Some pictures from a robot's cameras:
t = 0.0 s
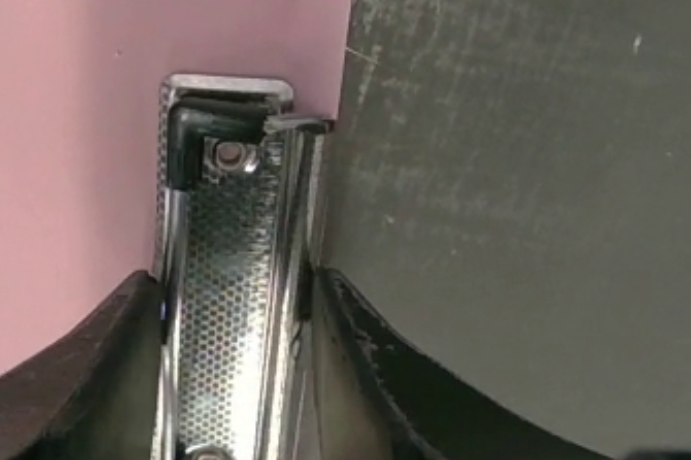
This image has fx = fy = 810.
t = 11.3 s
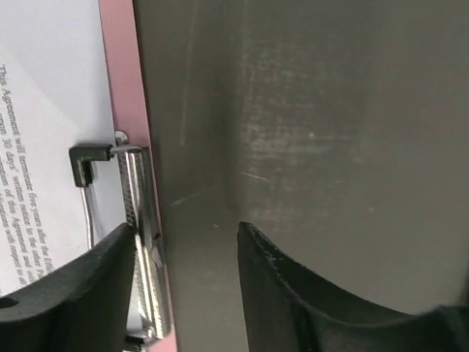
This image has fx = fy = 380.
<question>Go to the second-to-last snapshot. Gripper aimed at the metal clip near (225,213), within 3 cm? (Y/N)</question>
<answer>Y</answer>
